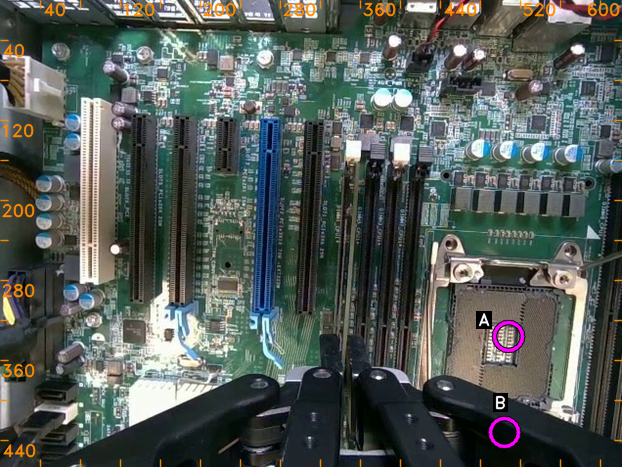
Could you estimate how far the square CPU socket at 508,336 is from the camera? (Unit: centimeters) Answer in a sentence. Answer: The depth is 18.4 centimeters.
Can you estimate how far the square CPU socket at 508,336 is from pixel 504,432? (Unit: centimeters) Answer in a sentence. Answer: It's about 11.3 centimeters.
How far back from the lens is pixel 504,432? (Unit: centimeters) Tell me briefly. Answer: Roughly 8.5 centimeters.
